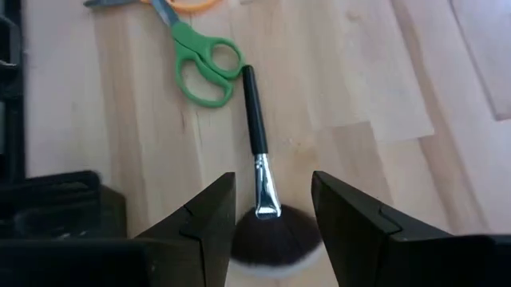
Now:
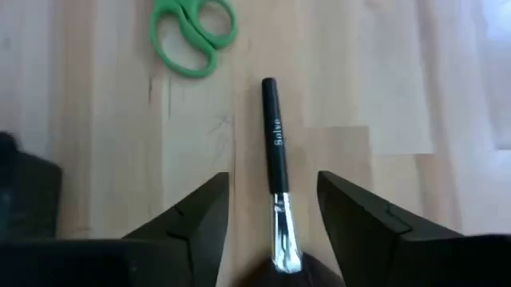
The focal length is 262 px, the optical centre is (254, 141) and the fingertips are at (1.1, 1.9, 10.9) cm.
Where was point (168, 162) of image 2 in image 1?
[205, 179]
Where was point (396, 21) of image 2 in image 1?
[378, 26]
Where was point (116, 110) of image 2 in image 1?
[159, 143]
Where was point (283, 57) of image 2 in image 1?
[285, 75]
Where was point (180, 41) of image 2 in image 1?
[200, 79]
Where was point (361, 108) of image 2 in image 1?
[359, 106]
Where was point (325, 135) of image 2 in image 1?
[332, 134]
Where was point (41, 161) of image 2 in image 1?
[111, 189]
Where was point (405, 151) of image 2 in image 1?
[408, 135]
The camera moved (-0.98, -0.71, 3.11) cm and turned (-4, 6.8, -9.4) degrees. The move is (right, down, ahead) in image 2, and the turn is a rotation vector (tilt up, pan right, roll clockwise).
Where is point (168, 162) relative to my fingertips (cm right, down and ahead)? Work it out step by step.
Same point in image 1: (205, 179)
Lens distortion: small, but the shift is too small to rely on once the turn is undone
Estimated depth ≈ 16.2 cm
Right of the camera = (x - centre x) · depth / focal length = (168 - 254) · 16.2 / 262 = -5.3 cm
Down from the camera = (y - centre y) · depth / focal length = (162 - 141) · 16.2 / 262 = 1.3 cm
From the fingertips = (right, down, depth) - fingertips = (-5.3, 1.3, 16.2) - (1.1, 1.9, 10.9) = (-6.4, -0.6, 5.3) cm
If I closed now, would that point be between the fingertips? no
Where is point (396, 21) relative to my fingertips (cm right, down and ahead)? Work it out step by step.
Same point in image 1: (378, 26)
Lens distortion: small
Corrected for the turn = (378, 26) rotated by (4, -6.8, 9.4) degrees = (363, 29)
Shift in x = 363 - 396 = -33 px
Pixels from centre = 363 - 254 = 109 px
Depth = (focal length · move right - pixels from centre · move ahead) / shift = (262 · (-0.98) - 109 · 3.11) / (-33) = (-256.76 - 338.99) / (-33) = -595.75 / (-33) = 18.1 cm
Right of the camera ≈ 10.0 cm
Down from the camera ≈ -8.5 cm
From the fingertips = (right, down, depth) - fingertips = (10.0, -8.5, 18.1) - (1.1, 1.9, 10.9) = (8.9, -10.4, 7.2) cm
If I closed now, would that point be between the fingertips? no
